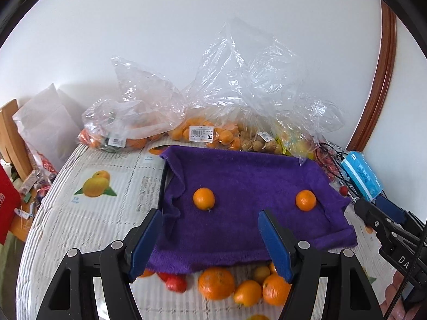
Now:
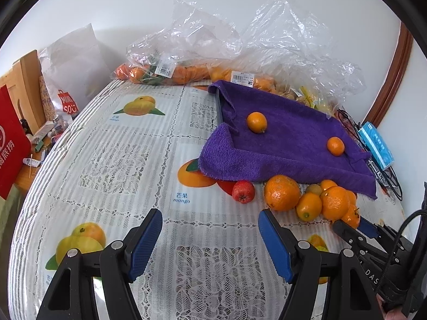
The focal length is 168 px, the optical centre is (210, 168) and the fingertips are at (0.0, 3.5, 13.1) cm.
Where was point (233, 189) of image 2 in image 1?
[166, 282]
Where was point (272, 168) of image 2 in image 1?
[204, 264]
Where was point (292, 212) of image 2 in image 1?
[229, 298]
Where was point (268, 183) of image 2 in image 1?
[200, 277]
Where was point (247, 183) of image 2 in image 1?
[176, 280]
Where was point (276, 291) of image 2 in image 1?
out of view
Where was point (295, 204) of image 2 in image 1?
[232, 292]
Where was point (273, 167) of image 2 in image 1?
[206, 263]
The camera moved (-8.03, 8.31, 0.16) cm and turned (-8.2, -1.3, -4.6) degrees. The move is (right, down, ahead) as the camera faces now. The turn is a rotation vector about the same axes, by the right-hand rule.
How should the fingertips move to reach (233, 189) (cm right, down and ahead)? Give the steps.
Same point in image 1: (166, 282)
Lens distortion: too large to triangulate
Depth by eye ~ 17.2 cm
Right of the camera = (x - centre x) * depth / focal length = (233 - 210) * 17.2 / 168 = 2.4 cm
Down from the camera = (y - centre y) * depth / focal length = (189 - 168) * 17.2 / 168 = 2.1 cm
From the fingertips = (right, down, depth) - fingertips = (2.4, 2.1, 17.2) - (0.0, 3.5, 13.1) = (2.4, -1.4, 4.1) cm
Between the fingers? no
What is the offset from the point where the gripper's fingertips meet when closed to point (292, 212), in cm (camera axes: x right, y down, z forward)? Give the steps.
Same point in image 1: (229, 298)
Lens distortion: too large to triangulate
Depth by eye ~ 18.0 cm
Right of the camera ~ 9.9 cm
Down from the camera ~ 5.4 cm
From the fingertips = (right, down, depth) - fingertips = (9.9, 5.4, 18.0) - (0.0, 3.5, 13.1) = (9.9, 1.9, 4.9) cm
Between the fingers? no
